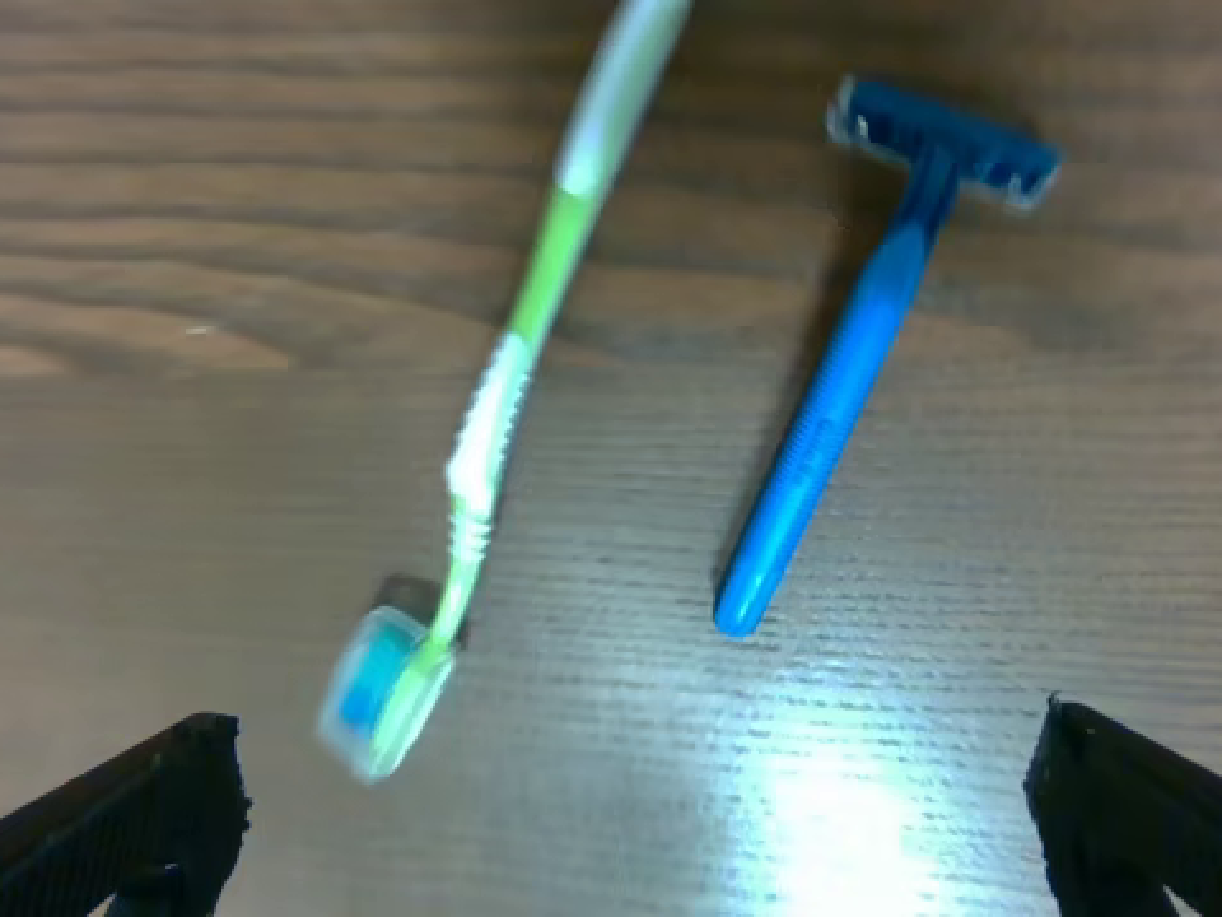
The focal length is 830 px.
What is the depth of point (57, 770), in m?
0.227
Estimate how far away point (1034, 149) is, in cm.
15.0
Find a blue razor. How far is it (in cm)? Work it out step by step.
Pixel: (961, 151)
Edges: (723, 581), (956, 114)
Apparent span = √((956 − 723)² + (581 − 114)²) = 522 px
Actual span ≈ 10.2 cm
Distance = focal length × actual span / apparent span = 830 × 10.2 / 522 = 16.2 cm
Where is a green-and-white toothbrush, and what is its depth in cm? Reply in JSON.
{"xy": [395, 663], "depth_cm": 19.2}
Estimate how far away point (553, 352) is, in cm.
18.2
